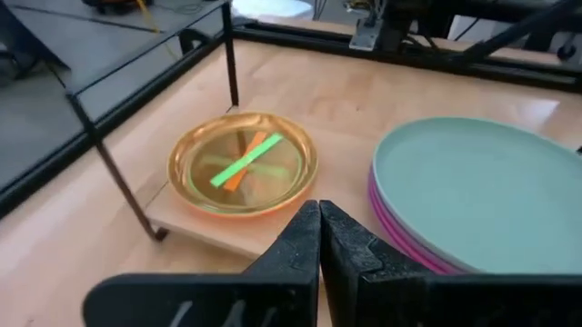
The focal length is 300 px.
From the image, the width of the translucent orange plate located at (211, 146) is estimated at 6.1 in.
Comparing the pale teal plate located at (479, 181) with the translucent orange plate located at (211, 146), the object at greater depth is the translucent orange plate.
